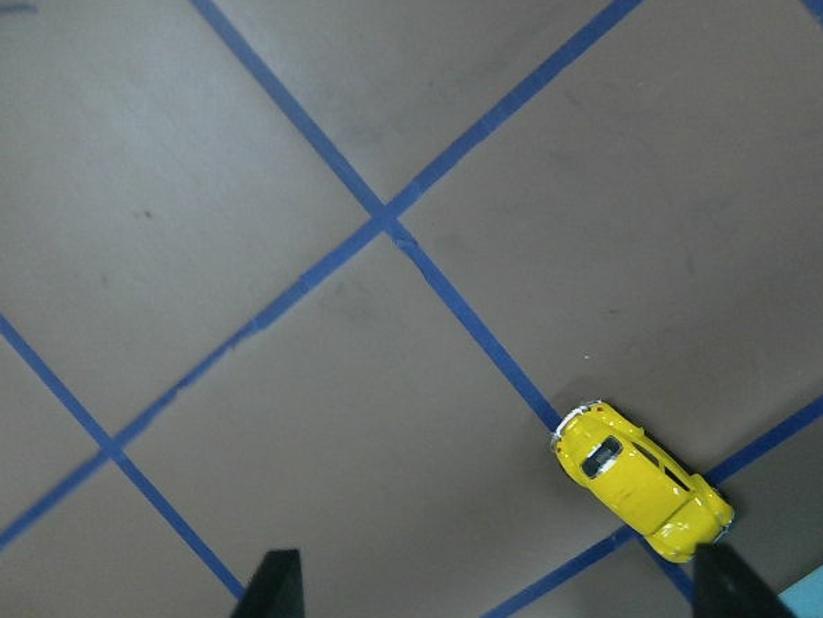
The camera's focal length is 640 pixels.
The forward offset of the car from the gripper's fingertips along the gripper's pointing direction is 185 mm.
For the fingers to line up with the car, the hand should shift 111 mm to the right.
